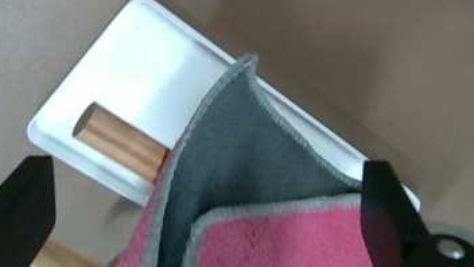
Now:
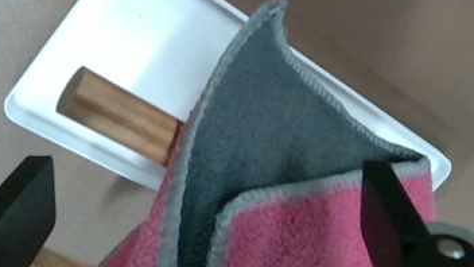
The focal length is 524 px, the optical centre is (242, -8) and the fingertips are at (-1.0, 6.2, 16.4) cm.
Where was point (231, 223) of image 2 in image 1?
[203, 232]
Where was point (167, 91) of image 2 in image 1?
[163, 122]
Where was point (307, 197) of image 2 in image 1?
[267, 216]
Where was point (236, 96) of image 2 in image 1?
[215, 131]
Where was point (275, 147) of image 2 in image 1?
[245, 174]
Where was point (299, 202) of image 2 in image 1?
[260, 220]
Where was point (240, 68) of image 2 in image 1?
[219, 108]
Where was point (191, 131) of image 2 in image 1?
[175, 157]
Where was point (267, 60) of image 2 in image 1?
[243, 102]
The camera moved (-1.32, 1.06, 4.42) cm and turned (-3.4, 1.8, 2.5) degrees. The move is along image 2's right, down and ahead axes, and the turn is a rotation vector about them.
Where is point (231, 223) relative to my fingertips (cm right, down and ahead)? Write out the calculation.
Same point in image 1: (203, 232)
Lens distortion: small
Without the rotation = (203, 232) rotated by (3.4, -1.8, -2.5) degrees = (197, 198)
Shift in x = 197 − 231 = -34 px
Pixels from centre = 197 − 242 = -45 px
Depth = (focal length × move right − pixels from centre × move ahead) / shift = (524 × (-1.32) − (-45) × 4.42) / (-34) = (-691.68 − (-198.9)) / (-34) = -492.78 / (-34) = 14.5 cm
Right of the camera = (x − centre x) × depth / focal length = (231 − 242) × 14.5 / 524 = -0.3 cm
Down from the camera = (y − centre y) × depth / focal length = (223 − (-8)) × 14.5 / 524 = 6.4 cm
Offset = (right, down, depth) − fingertips = (-0.3, 6.4, 14.5) − (-1.0, 6.2, 16.4) = (0.7, 0.2, -1.9) cm
If I closed now, would that point be between the fingertips? yes
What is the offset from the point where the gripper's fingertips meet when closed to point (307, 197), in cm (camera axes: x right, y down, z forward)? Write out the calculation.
Same point in image 1: (267, 216)
Lens distortion: small
Without the rotation = (267, 216) rotated by (3.4, -1.8, -2.5) degrees = (259, 179)
Shift in x = 259 − 307 = -48 px
Pixels from centre = 259 − 242 = 17 px
Depth = (focal length × move right − pixels from centre × move ahead) / shift = (524 × (-1.32) − 17 × 4.42) / (-48) = (-691.68 − 75.14) / (-48) = -766.82 / (-48) = 16.0 cm
Right of the camera = (x − centre x) × depth / focal length = (307 − 242) × 16.0 / 524 = 2.0 cm
Down from the camera = (y − centre y) × depth / focal length = (197 − (-8)) × 16.0 / 524 = 6.3 cm
Offset = (right, down, depth) − fingertips = (2.0, 6.3, 16.0) − (-1.0, 6.2, 16.4) = (3.0, 0.1, -0.4) cm
If I closed now, would that point be between the fingertips? maybe
